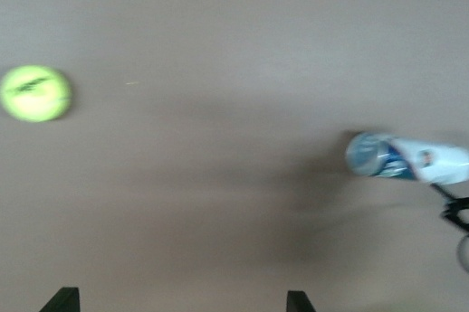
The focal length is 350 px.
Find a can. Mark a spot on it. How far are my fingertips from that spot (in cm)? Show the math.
Where the fingertips would meet: at (183, 310), depth ≈ 16.4 cm
Can: at (375, 155), depth ≈ 56.8 cm
Forward = object depth - fingertip depth = 56.8 - 16.4 = 40.4 cm
Right of the fingertips ≈ 28.6 cm
Down from the fingertips ≈ -9.9 cm
Straight-line distance = √(forward² + right² + down²) = √(40.4² + 28.6² + (-9.9)²) = 50.5 cm
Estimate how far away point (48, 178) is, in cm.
50.2
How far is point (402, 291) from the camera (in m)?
0.762
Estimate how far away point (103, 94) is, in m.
0.487
